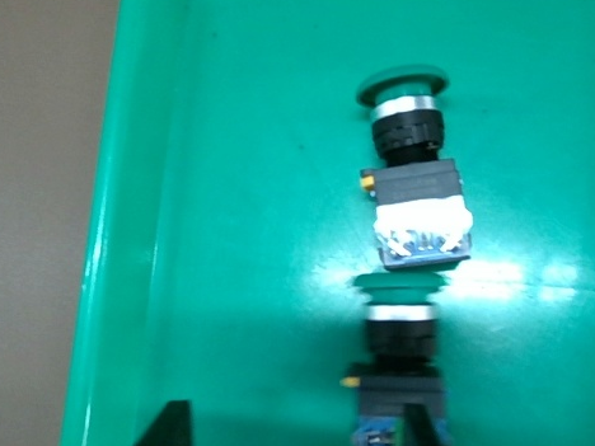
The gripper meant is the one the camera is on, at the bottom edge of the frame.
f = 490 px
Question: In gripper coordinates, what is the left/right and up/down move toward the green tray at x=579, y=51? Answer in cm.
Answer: It's 12.1 centimetres to the right and 14.0 centimetres up.

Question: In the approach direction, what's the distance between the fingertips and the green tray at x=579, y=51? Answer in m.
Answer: Still 0.068 metres.

